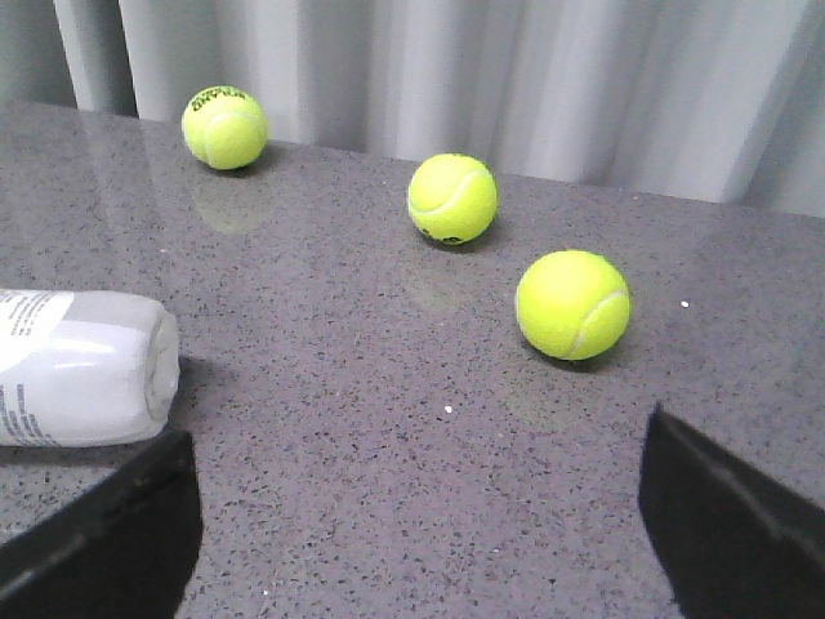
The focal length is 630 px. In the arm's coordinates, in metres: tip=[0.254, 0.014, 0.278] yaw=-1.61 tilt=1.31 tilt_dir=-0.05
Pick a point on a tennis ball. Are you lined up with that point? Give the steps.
Tennis ball: pixel (571, 295)
Where the gripper would land, going straight down: below the image
Error right in the image: about 0.093 m
Error up in the image: about 0.216 m
Image right, in the arm's axes = (cos(yaw), sin(yaw)) = (cos(-1.61), sin(-1.61)) = (-0.039, -0.999)
Image up, in the arm's axes = (-sin(yaw), cos(yaw)) = (0.999, -0.039)
Move = error right * image right + error up * image up = 0.093 * (-0.039, -0.999) + 0.216 * (0.999, -0.039) = (0.212, -0.101) m
Target = tip + move = (0.254, 0.014) + (0.212, -0.101) = (0.466, -0.087) m
Length of the move = sqrt(0.212^2 + (-0.101)^2) = 0.235 m
Lined up (within 0.02 m)? 0.235 >= 0.02, so no
